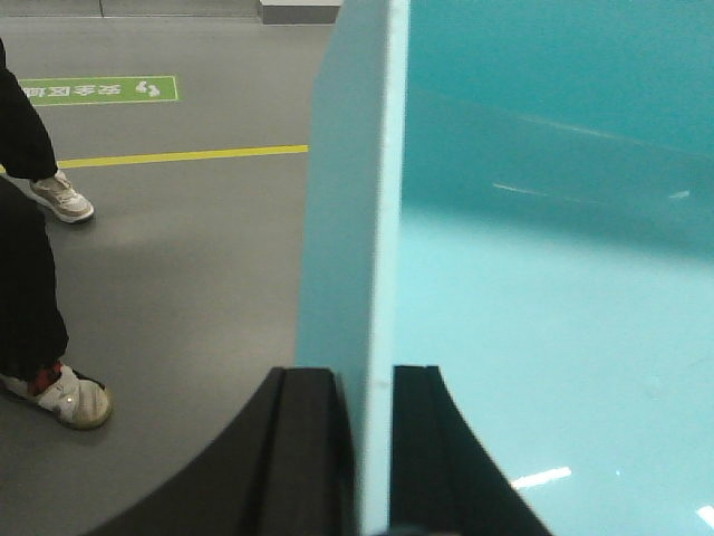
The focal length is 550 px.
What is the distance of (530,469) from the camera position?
22.2cm

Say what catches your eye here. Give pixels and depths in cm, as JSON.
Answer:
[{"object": "blue bin", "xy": [536, 290], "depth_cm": 24.3}, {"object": "grey floor", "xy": [169, 290], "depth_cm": 140.8}]

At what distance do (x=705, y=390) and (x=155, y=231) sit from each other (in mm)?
1738

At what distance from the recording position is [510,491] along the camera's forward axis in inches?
3.12

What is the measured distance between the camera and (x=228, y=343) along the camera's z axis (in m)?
1.071

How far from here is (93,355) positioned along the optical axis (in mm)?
1368

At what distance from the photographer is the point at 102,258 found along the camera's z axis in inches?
64.86

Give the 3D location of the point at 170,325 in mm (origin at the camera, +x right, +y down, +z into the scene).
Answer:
(-387, 183, 1233)

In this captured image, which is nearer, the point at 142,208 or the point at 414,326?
the point at 414,326

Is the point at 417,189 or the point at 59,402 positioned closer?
the point at 417,189

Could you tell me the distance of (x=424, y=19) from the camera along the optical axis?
0.248 m

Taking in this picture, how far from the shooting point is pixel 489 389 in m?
0.232

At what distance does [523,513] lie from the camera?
0.075 meters

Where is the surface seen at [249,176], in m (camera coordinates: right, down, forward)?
(-0.353, -0.250, 2.063)

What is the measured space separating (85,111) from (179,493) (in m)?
2.682

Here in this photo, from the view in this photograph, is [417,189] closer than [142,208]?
Yes

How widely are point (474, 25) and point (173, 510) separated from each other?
233mm

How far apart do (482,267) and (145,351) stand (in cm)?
120.0
